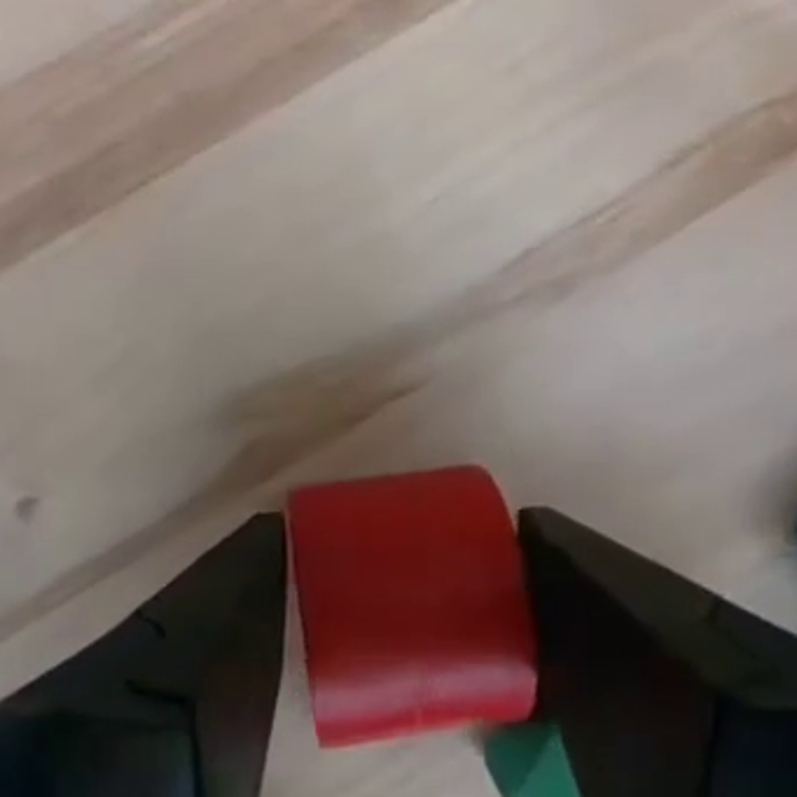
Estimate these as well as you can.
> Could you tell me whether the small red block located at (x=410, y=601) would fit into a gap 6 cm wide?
yes
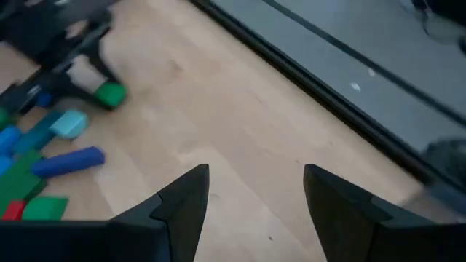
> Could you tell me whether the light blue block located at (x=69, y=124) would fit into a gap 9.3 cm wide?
yes
